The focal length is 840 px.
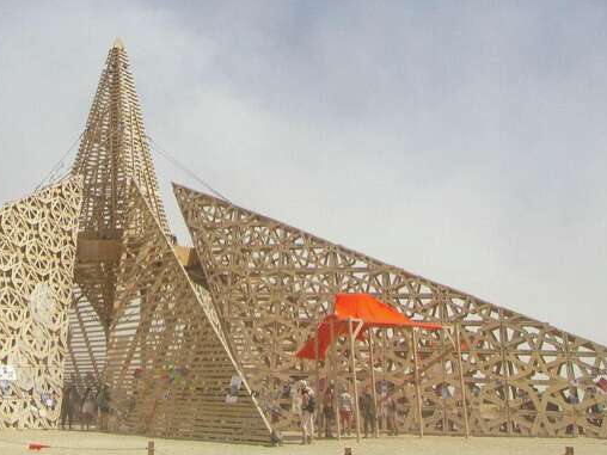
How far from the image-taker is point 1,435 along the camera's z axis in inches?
698

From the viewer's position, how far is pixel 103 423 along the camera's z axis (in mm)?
20237

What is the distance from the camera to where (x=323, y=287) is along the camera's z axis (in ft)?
71.7

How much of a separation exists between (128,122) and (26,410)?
9404 mm

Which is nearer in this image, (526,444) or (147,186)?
(526,444)

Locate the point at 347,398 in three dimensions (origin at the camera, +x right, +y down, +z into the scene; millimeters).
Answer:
(896, 3946, 20602)

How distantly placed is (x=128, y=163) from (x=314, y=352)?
868 cm

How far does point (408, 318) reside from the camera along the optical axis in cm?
1981

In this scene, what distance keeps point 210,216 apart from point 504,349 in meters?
8.16

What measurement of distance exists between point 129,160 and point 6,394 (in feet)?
27.0

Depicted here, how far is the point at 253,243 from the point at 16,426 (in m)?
7.70

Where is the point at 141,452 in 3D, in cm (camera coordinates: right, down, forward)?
(-282, 387, 1465)

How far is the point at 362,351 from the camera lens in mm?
21273

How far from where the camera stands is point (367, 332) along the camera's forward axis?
20.5 metres

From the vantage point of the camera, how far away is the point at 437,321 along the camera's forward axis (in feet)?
68.8

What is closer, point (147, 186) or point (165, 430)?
point (165, 430)

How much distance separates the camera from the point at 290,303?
2192cm

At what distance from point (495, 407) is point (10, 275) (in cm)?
1155

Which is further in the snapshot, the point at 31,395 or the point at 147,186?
the point at 147,186

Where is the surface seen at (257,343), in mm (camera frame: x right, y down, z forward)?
(-1241, 2939, 21871)

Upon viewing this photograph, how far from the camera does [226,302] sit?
2267 centimetres
